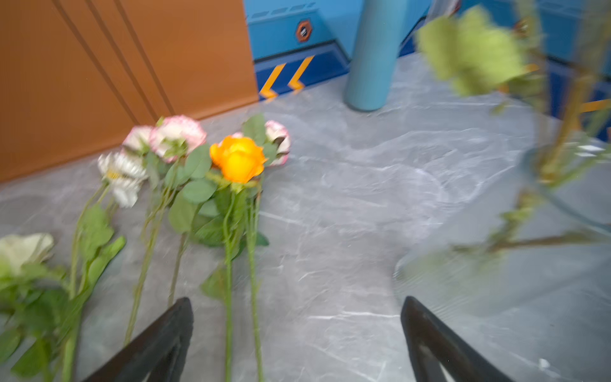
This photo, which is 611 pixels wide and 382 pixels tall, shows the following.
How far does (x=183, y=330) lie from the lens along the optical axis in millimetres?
87

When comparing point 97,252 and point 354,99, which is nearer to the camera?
point 97,252

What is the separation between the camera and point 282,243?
311 millimetres

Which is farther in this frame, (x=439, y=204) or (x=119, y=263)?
(x=439, y=204)

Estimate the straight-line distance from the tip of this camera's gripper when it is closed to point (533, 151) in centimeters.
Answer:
17.8

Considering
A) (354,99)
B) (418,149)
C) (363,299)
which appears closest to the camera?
(363,299)

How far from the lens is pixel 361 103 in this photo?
47.8 cm

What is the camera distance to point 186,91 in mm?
465

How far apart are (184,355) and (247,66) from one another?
1.720 feet

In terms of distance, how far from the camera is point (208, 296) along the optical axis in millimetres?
270

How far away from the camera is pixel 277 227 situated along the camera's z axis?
32.6 centimetres

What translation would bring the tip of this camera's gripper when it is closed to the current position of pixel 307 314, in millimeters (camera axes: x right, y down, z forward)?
(13, 93, 163)

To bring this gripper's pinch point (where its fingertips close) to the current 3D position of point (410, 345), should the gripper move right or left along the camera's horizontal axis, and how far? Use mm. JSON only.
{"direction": "right", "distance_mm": 48}

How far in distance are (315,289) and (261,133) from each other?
21.6cm

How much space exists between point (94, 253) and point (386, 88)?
1.871 feet

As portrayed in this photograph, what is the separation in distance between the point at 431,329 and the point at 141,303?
12.64 inches

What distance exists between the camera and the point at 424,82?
0.572 metres

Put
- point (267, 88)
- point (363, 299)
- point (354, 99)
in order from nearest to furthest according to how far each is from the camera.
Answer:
point (363, 299) < point (354, 99) < point (267, 88)

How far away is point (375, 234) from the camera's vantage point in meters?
0.316

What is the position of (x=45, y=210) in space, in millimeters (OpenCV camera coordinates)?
(-411, 36, 348)

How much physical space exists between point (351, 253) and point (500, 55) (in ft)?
0.802

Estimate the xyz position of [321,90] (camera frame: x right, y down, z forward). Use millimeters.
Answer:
(62, -234, 555)

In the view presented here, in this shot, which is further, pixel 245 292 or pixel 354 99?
pixel 354 99

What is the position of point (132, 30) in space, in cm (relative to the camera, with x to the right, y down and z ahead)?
(-27.9, -24.9, 36.1)

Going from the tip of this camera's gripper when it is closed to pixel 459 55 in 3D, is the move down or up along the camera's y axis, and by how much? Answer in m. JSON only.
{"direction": "up", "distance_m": 0.118}

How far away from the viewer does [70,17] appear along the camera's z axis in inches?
12.58

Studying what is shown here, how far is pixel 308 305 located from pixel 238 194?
6.23 inches
